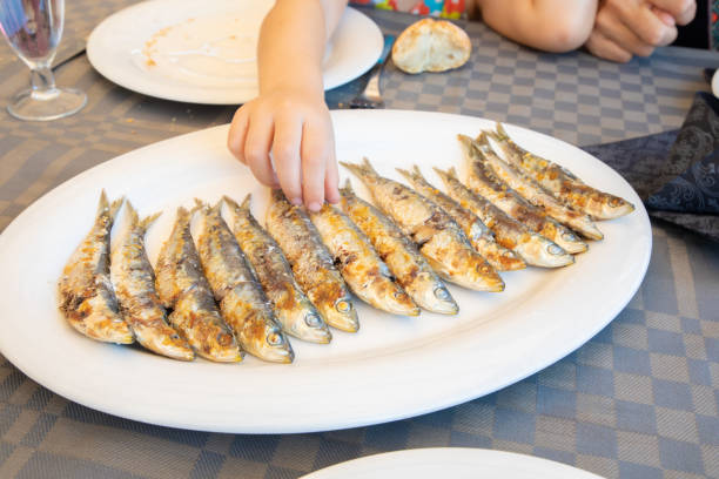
Prompt: In this picture, how far from the camera is the crusty bread at <431, 47>?
Response: I'd say 77.4 cm.

Prompt: Does the camera see the metal fork at <374, 81> from a shorter distance than the spot at <600, 402>? Yes or no?
Response: No.

Prompt: Seen from the camera, which is farther off, the spot at <598, 105> or the spot at <71, 208>?
Response: The spot at <598, 105> is deeper.

Prompt: how far is it the metal fork at <374, 81> to the crusty bread at <431, 47>
Response: It comes to 7.5 cm.

Prompt: What is the depth value of the spot at <118, 369>?
Response: Depth: 45.6 cm.

